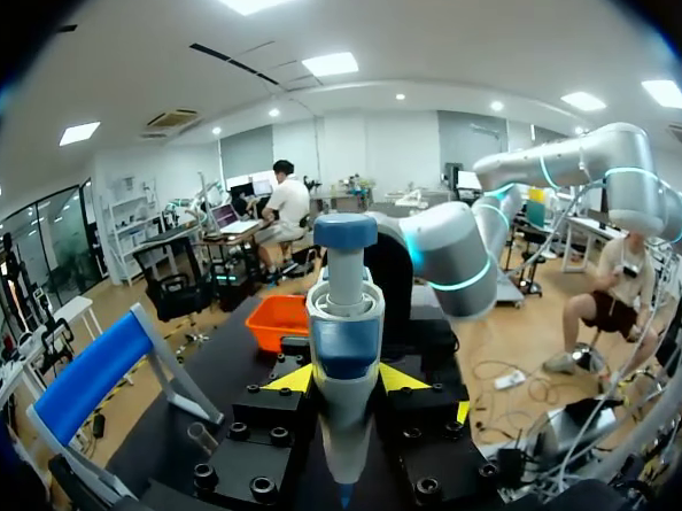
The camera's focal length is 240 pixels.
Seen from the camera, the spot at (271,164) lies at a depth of 5449 millimeters.
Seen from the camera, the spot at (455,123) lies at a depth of 4310 millimeters.
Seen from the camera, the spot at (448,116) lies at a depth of 4288 millimeters.
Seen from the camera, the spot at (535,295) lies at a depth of 1977 millimeters.
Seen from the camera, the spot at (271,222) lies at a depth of 2527 millimeters.
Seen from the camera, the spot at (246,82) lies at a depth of 2522 millimeters.
